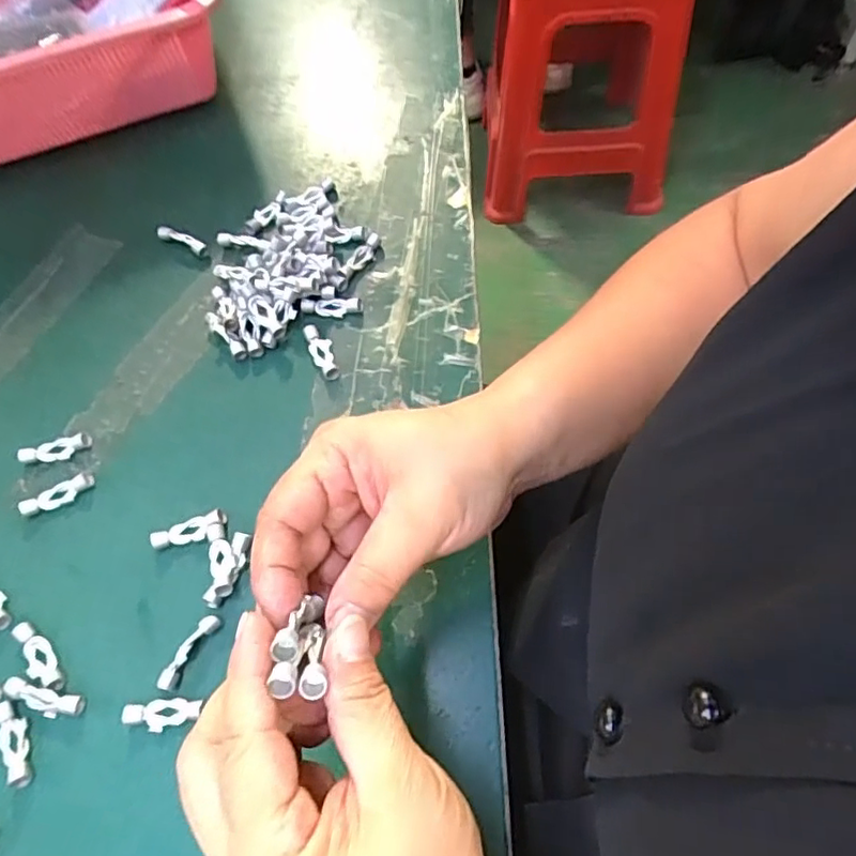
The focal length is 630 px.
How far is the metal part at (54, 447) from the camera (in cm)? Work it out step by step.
Opposite edges: (18, 461), (92, 440)
Real size ≈ 4.3 cm
Size in the image = √((92 − 18)² + (461 − 440)²) = 77 px
Depth = focal length × real size / size in the image = 630 × 4.3 / 77 = 35.2 cm
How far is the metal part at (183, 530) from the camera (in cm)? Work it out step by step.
Opposite edges: (151, 546), (227, 520)
Real size ≈ 4.1 cm
Size in the image = √((227 − 151)² + (546 − 520)²) = 80 px
Depth = focal length × real size / size in the image = 630 × 4.1 / 80 = 32.3 cm
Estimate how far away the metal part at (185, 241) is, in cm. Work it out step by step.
Opposite edges: (156, 228), (208, 252)
Real size ≈ 3.8 cm
Size in the image = √((208 − 156)² + (252 − 228)²) = 57 px
Depth = focal length × real size / size in the image = 630 × 3.8 / 57 = 42.0 cm
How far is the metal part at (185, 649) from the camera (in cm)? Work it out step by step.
Opposite edges: (215, 615), (161, 691)
Real size ≈ 4.4 cm
Size in the image = √((215 − 161)² + (691 − 615)²) = 93 px
Depth = focal length × real size / size in the image = 630 × 4.4 / 93 = 29.8 cm
